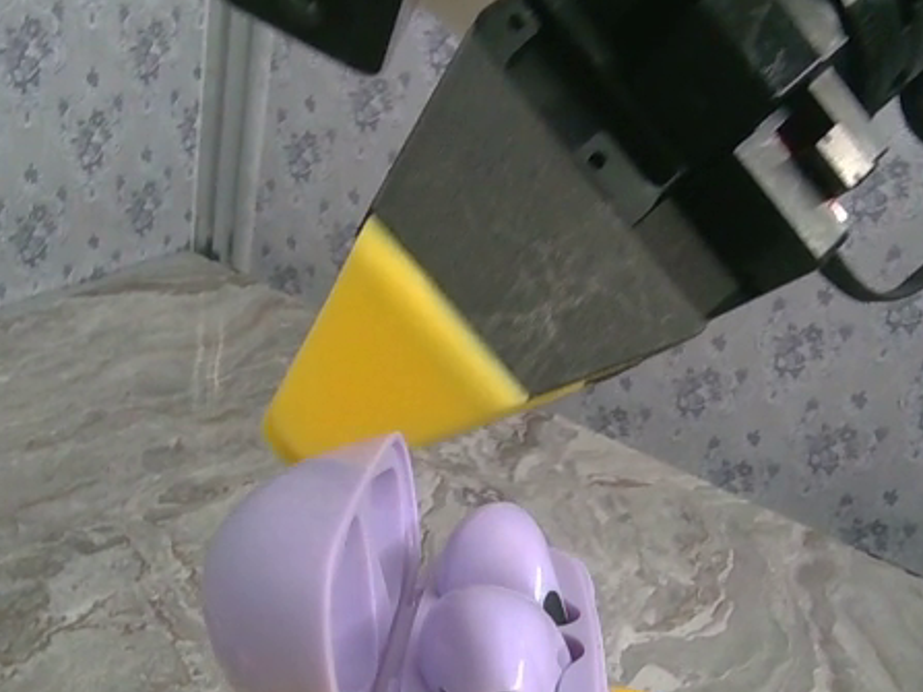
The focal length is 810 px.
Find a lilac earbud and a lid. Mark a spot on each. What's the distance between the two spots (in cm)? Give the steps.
Lilac earbud: pixel (492, 659), depth ≈ 6.6 cm
Lid: pixel (312, 560), depth ≈ 6.6 cm
Offset in the image plane ≈ 1.7 cm
Depth offset = 6.6 − 6.6 = 0.0 cm
Straight-line distance = √(offset in the image plane² + depth offset²) = √(1.7² + 0.0²) = 1.7 cm
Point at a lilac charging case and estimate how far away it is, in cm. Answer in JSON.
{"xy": [321, 602], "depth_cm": 6.4}
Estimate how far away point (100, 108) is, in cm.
62.1
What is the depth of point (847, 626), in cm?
51.5
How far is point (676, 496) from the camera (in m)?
0.593
